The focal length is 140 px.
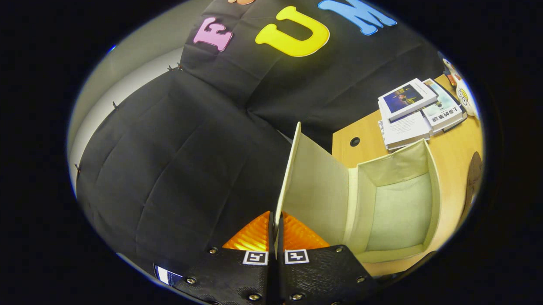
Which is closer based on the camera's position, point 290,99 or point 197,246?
point 197,246

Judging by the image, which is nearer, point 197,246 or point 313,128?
point 197,246

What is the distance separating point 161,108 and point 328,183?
84.4 cm

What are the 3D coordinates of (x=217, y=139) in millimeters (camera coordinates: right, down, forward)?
(-284, -80, 706)

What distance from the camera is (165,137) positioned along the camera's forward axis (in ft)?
1.809

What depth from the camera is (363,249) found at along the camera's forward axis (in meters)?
0.232

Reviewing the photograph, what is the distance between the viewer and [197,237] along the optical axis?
0.471m

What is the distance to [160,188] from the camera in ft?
1.535

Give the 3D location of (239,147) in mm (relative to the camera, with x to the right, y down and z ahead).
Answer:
(-175, -32, 763)

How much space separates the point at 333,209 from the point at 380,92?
701 millimetres

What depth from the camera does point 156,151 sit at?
1.667 feet

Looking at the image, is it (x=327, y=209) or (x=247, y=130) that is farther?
(x=247, y=130)

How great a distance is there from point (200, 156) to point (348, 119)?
0.820 meters

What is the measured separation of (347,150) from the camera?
629 mm

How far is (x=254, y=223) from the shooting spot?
11.3 cm

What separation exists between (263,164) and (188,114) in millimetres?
536

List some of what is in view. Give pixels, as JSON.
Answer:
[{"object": "storage box", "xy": [398, 207]}, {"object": "wooden table", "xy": [454, 146]}]

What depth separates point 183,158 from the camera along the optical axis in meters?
0.578
